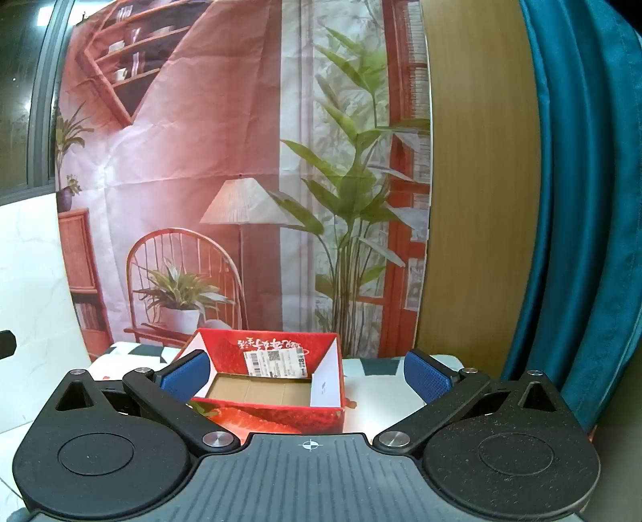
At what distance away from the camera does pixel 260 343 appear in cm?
61.8

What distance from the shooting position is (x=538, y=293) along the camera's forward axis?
1.744 feet

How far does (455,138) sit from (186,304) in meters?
0.885

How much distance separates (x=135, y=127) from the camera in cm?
69.8

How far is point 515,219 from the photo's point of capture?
1.865 feet

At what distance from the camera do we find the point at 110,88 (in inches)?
25.72

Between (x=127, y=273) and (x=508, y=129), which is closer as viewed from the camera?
(x=508, y=129)

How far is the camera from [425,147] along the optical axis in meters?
0.666

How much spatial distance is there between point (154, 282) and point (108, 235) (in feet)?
0.751

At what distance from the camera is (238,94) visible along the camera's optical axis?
66.0 centimetres

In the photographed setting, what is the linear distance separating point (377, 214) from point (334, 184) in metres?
0.134

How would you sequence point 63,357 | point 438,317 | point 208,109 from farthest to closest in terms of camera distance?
point 63,357 > point 438,317 > point 208,109

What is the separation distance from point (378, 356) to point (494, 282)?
39.4 cm

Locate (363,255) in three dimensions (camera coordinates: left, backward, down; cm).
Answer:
(-14.7, -77.4, -6.6)

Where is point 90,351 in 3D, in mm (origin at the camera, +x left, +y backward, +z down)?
(892, -971, 288)

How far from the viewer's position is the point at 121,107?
67.5cm

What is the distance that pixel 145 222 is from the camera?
791mm

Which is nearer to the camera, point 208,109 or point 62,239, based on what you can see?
point 208,109

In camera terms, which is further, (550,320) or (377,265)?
(377,265)

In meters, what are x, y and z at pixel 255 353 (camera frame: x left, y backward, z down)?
(0.110, -0.625, 0.156)

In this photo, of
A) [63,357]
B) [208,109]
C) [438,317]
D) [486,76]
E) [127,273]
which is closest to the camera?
[486,76]

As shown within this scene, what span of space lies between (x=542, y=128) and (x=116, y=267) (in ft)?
4.087

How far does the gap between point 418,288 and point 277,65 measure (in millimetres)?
710
